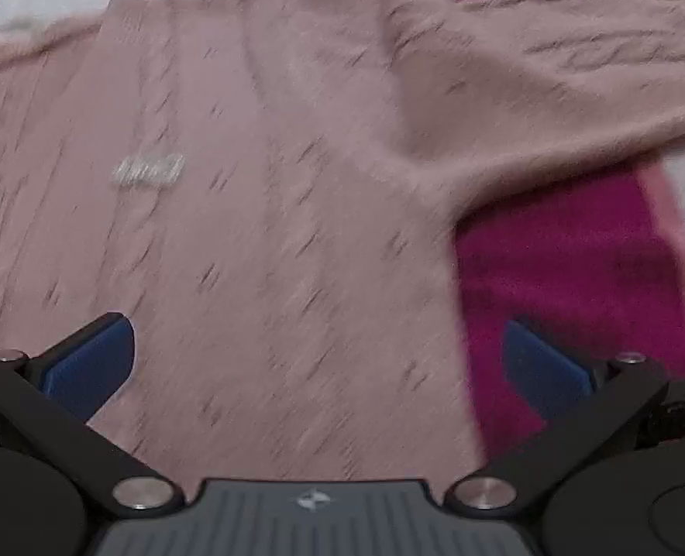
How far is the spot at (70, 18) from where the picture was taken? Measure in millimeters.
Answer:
approximately 347 millimetres
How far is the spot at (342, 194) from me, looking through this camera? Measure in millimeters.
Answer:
approximately 219 millimetres
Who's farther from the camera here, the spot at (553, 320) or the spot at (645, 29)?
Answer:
the spot at (645, 29)
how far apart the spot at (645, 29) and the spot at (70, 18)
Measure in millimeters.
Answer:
approximately 371 millimetres
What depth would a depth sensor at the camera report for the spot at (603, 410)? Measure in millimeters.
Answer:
approximately 73 millimetres
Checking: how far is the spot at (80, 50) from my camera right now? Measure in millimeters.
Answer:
approximately 313 millimetres
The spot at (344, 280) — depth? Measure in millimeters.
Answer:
approximately 197 millimetres
